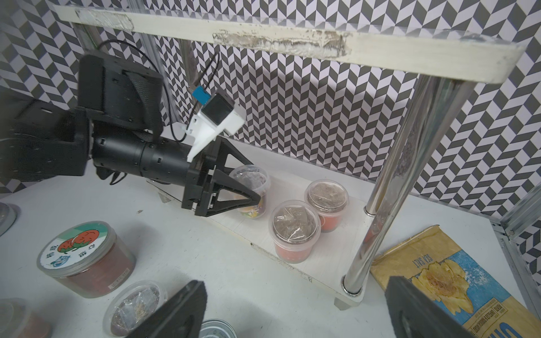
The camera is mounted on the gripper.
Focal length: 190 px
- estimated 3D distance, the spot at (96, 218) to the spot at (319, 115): 59.2 cm.
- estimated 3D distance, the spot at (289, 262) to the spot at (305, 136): 38.1 cm.
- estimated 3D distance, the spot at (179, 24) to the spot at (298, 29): 11.6 cm.
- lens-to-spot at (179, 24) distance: 16.5 cm.
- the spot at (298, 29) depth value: 12.3 cm.
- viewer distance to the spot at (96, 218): 42.3 cm.
